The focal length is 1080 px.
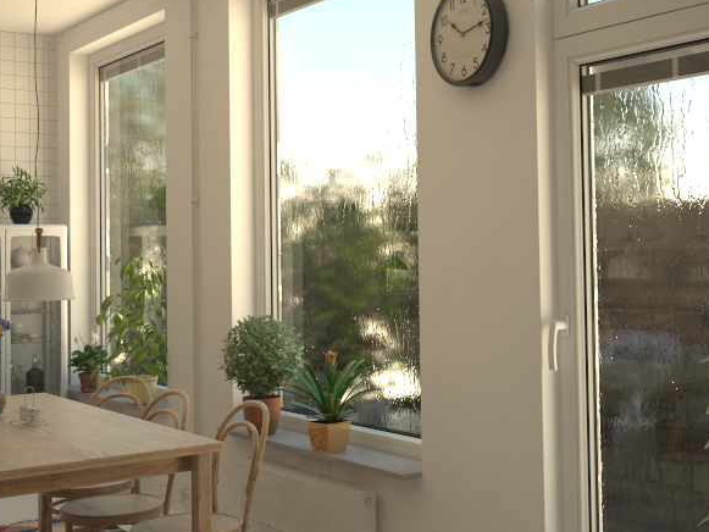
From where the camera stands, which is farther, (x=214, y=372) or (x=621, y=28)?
(x=214, y=372)

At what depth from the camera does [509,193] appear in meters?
3.68

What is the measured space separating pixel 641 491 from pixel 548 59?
4.73 ft

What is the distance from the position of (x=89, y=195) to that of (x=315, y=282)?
2889mm

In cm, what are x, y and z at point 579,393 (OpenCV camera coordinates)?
(74, 42, 355)

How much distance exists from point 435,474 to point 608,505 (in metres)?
0.77

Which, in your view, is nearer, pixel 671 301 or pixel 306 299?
pixel 671 301

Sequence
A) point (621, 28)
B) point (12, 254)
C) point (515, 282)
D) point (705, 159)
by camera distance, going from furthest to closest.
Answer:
point (12, 254) > point (515, 282) > point (621, 28) > point (705, 159)

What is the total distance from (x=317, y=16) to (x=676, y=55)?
2.23 meters

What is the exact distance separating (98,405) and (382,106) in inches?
73.1

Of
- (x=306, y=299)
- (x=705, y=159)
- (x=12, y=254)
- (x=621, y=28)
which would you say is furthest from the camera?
(x=12, y=254)

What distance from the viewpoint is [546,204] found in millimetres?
3583

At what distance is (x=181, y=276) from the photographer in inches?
233

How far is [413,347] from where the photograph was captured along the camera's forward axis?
14.6ft

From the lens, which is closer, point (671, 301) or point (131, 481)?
point (671, 301)

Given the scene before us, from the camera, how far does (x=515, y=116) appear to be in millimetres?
3649

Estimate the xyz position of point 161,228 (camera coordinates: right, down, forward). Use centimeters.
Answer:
(-115, -23, 656)

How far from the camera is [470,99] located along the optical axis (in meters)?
3.85

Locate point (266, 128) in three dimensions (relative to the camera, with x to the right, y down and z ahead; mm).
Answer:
(-437, -688, 5435)

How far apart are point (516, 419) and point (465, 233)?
0.69 m

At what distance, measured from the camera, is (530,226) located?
360cm

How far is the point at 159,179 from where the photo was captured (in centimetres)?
658

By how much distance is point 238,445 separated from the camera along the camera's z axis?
538 cm
